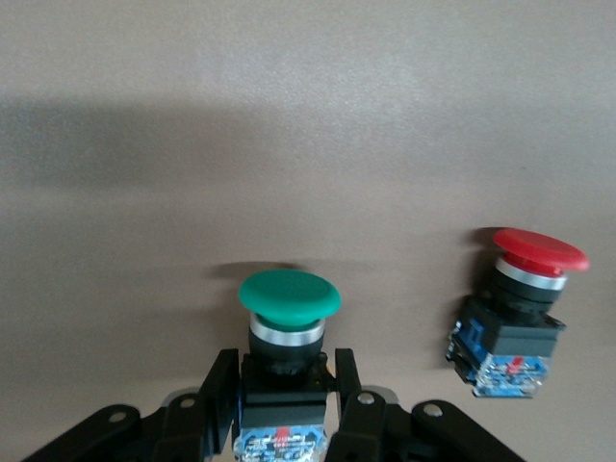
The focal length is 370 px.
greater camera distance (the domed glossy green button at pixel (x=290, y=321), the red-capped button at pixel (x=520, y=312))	red-capped button
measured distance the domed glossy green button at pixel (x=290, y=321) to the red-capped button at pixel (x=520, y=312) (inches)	4.3
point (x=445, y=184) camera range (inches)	6.5
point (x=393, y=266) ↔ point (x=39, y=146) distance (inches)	5.9
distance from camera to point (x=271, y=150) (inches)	5.8
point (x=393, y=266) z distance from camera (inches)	6.8
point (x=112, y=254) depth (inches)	5.9
